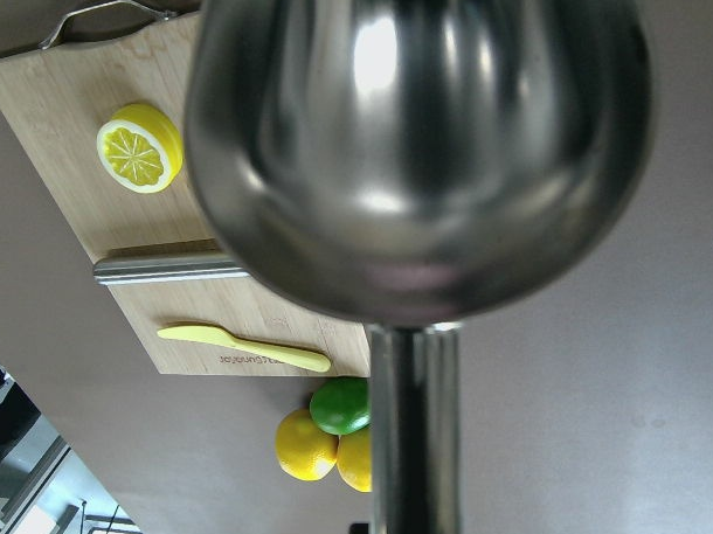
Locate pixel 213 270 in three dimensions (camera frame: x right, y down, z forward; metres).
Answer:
(-0.115, 0.003, 0.433)

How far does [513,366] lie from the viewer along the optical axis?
476mm

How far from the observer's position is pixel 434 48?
0.120 meters

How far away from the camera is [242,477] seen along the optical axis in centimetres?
69.7

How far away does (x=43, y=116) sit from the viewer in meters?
0.410

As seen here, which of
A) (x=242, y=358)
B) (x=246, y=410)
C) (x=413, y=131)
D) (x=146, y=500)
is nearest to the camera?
(x=413, y=131)

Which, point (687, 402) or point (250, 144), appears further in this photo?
point (687, 402)

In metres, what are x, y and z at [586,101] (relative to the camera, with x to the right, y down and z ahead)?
(0.057, -0.041, 0.134)

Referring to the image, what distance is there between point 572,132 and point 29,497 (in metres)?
1.576

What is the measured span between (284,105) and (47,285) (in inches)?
20.92

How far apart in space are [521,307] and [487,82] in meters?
0.338

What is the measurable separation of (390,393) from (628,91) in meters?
0.119

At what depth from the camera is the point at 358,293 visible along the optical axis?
0.403 feet

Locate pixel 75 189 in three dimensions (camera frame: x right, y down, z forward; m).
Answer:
(-0.233, -0.064, 0.447)

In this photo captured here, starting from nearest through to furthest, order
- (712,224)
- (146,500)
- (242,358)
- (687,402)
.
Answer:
(712,224), (687,402), (242,358), (146,500)

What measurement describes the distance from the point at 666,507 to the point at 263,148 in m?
0.597

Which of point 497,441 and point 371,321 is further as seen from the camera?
point 497,441

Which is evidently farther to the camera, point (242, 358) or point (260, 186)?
point (242, 358)

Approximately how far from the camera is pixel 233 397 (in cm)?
59.9

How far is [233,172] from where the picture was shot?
0.425 feet

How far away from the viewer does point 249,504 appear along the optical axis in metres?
0.735

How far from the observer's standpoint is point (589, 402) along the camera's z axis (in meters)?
0.481

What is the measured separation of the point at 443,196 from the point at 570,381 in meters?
0.405
